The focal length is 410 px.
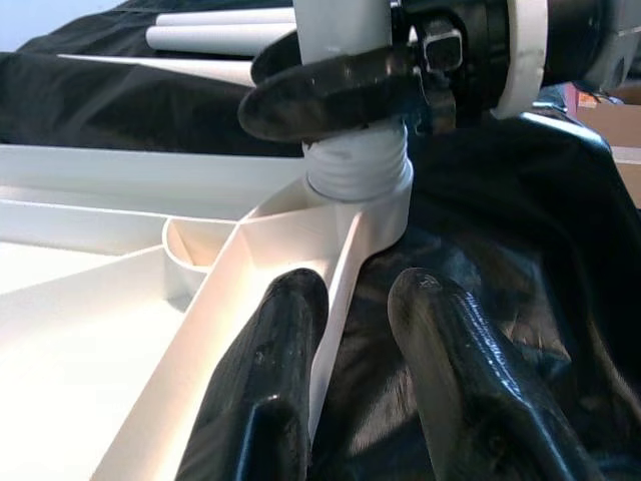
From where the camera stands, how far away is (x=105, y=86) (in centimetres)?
33.7

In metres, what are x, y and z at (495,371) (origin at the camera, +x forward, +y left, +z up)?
(0.061, -0.026, -0.020)

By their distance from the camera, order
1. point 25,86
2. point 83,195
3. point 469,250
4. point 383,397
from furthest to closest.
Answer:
point 25,86 > point 83,195 > point 469,250 > point 383,397

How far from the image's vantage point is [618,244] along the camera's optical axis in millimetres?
184

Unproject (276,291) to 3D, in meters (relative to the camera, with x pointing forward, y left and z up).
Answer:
(0.088, 0.010, -0.011)

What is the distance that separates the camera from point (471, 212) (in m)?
0.208

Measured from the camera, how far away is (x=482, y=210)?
0.207 m

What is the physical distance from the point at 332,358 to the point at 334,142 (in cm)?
8.8

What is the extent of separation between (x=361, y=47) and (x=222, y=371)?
12.6 cm

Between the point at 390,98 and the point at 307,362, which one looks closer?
the point at 307,362

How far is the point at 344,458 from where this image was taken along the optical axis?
0.129 metres

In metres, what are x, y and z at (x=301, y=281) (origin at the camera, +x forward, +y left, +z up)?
(0.093, 0.005, -0.009)

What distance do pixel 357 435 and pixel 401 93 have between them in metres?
0.119

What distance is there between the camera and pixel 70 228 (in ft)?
0.711

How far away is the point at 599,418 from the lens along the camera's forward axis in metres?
0.138

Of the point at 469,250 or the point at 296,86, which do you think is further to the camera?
the point at 469,250

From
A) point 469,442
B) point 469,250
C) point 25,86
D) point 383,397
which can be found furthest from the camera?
point 25,86

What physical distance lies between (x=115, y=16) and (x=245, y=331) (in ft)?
2.303

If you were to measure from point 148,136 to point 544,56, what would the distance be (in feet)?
0.838

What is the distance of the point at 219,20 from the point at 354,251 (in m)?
0.399

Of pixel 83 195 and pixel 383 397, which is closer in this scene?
pixel 383 397

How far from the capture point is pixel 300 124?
0.155 meters

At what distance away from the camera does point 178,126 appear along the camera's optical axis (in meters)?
0.293
